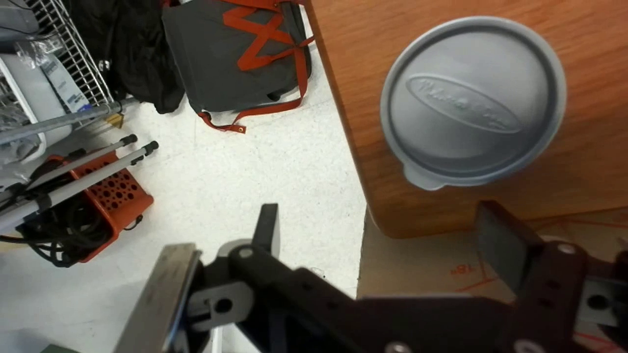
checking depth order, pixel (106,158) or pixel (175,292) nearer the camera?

pixel (175,292)

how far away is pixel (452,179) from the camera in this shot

163 mm

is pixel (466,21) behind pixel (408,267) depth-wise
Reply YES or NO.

NO

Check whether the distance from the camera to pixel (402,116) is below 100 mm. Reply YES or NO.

NO

